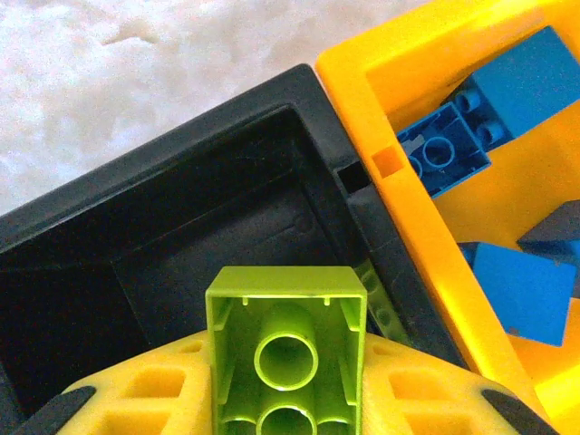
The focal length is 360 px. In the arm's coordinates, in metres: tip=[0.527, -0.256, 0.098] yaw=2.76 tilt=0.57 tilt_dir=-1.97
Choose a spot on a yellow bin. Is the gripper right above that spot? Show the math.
Yellow bin: pixel (390, 76)
Going straight down, the gripper lands at: (286, 350)
Offset right in the image ≈ 0.030 m
Offset up in the image ≈ 0.079 m
Image right, in the arm's axes = (cos(yaw), sin(yaw)) = (cos(2.76), sin(2.76)) = (-0.928, 0.372)
Image up, in the arm's axes = (-sin(yaw), cos(yaw)) = (-0.372, -0.928)
Move = offset right · image right + offset up · image up = 0.030 · (-0.928, 0.372) + 0.079 · (-0.372, -0.928) = (-0.057, -0.062) m
Goal = tip + move = (0.527, -0.256) + (-0.057, -0.062) = (0.470, -0.318) m
Length of the move = √((-0.057)² + (-0.062)²) = 0.084 m
Lined up (within 0.02 m)? 0.084 ≥ 0.02, so no
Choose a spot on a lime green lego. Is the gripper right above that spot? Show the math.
Lime green lego: pixel (286, 325)
Going straight down, the gripper lands at: (286, 350)
Offset right in the image ≈ -0.001 m
Offset up in the image ≈ 0.010 m
Image right, in the arm's axes = (cos(yaw), sin(yaw)) = (cos(2.76), sin(2.76)) = (-0.928, 0.372)
Image up, in the arm's axes = (-sin(yaw), cos(yaw)) = (-0.372, -0.928)
Move = offset right · image right + offset up · image up = -0.001 · (-0.928, 0.372) + 0.010 · (-0.372, -0.928) = (-0.003, -0.010) m
Goal = tip + move = (0.527, -0.256) + (-0.003, -0.010) = (0.524, -0.266) m
Length of the move = √((-0.003)² + (-0.010)²) = 0.010 m
Lined up (within 0.02 m)? 0.010 < 0.02, so yes
